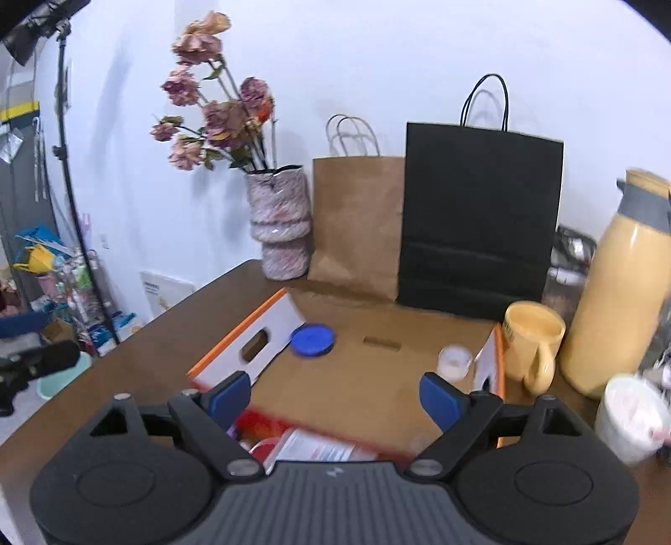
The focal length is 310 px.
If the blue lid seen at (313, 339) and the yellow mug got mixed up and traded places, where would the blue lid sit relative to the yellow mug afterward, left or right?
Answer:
right
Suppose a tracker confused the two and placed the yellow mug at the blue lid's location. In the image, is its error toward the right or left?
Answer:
left
